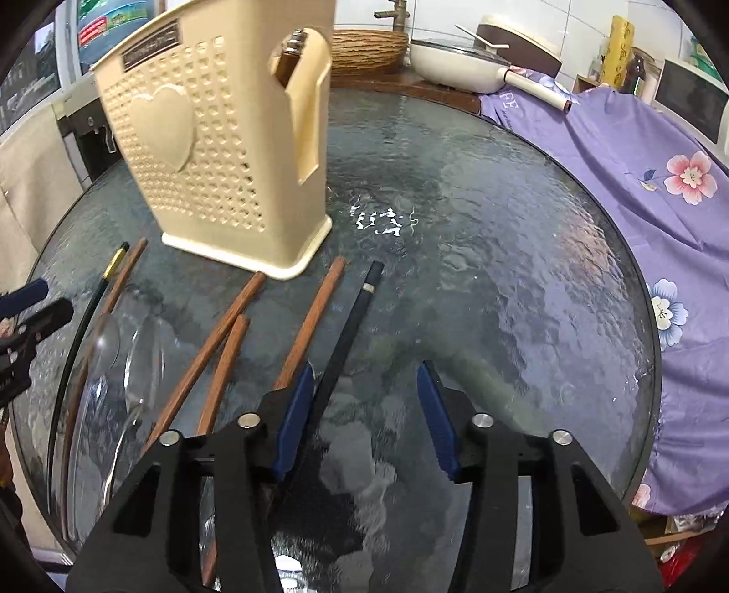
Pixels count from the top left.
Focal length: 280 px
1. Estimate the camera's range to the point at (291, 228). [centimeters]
Its depth is about 14.6 centimeters.
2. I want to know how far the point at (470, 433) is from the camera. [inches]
Depth: 2.8 inches.
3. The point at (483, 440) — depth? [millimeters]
It's roughly 67 millimeters from the lens.
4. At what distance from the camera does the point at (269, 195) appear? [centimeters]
About 11.9 centimeters from the camera.
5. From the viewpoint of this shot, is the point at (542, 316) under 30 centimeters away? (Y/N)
Y
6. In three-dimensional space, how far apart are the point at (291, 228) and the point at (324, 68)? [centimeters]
Estimated: 8.8 centimeters.
